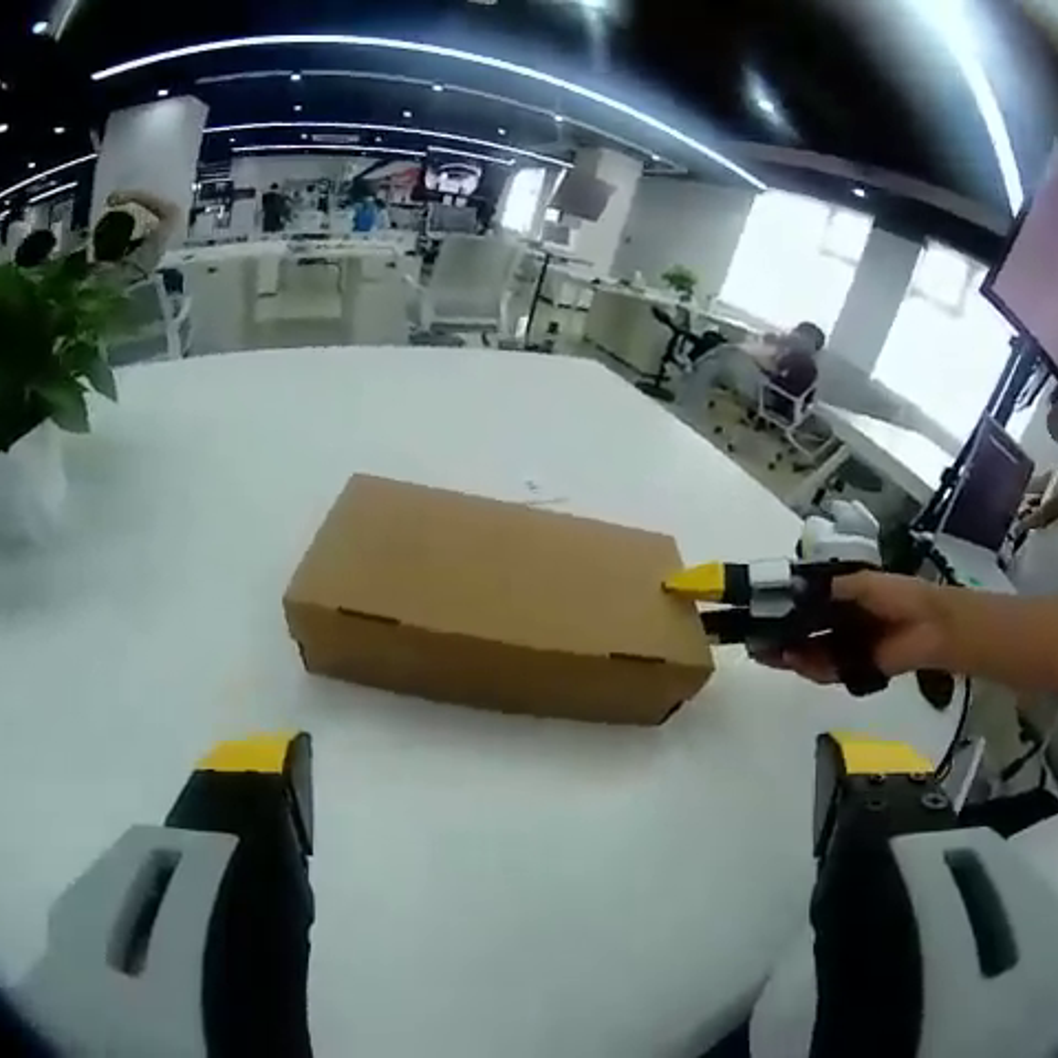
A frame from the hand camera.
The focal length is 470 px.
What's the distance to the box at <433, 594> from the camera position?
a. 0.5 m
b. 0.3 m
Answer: b
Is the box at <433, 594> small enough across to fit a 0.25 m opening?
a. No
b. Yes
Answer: b
